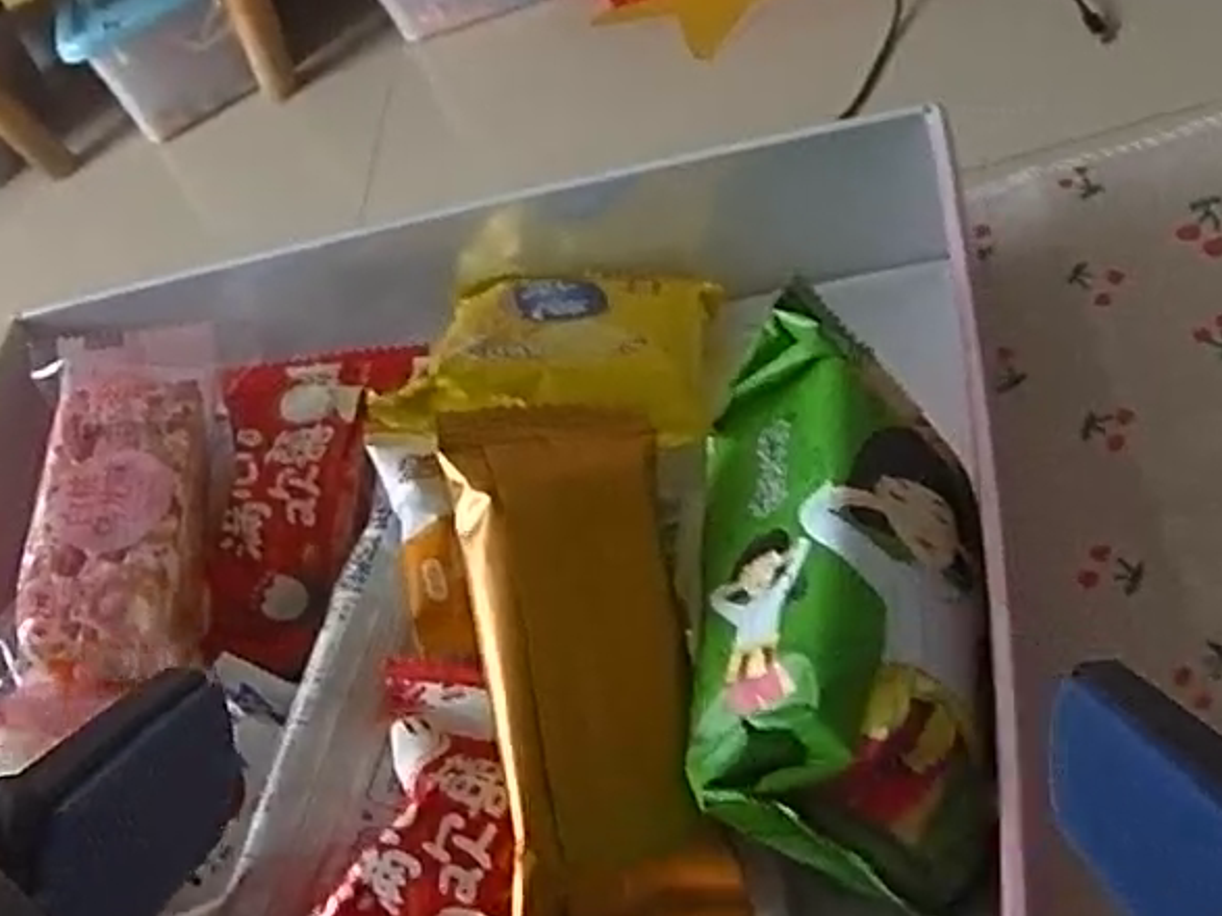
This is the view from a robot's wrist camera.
Q1. Where in the image can you see a gold bar?
A1. (x=590, y=715)

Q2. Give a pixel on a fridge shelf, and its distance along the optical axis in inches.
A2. I don't see the fridge shelf anywhere in the frame.

Q3. Locate a green packet and estimate the distance from the camera (inches).
A3. (x=839, y=631), 9 in

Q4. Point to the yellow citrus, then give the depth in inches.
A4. No yellow citrus in view, so I can't say.

